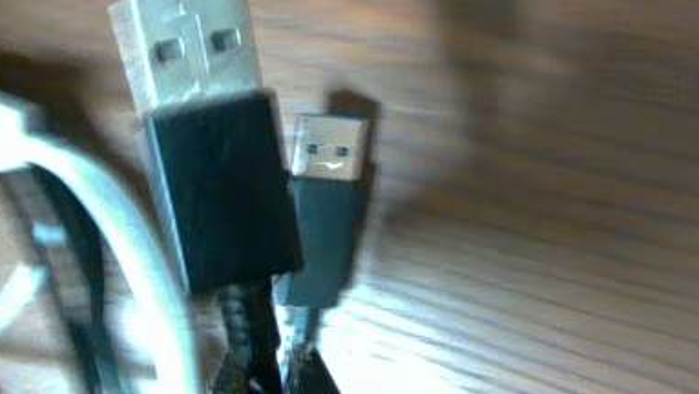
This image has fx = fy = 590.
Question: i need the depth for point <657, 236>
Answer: 5 inches

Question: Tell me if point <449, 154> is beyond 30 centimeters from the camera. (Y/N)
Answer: N

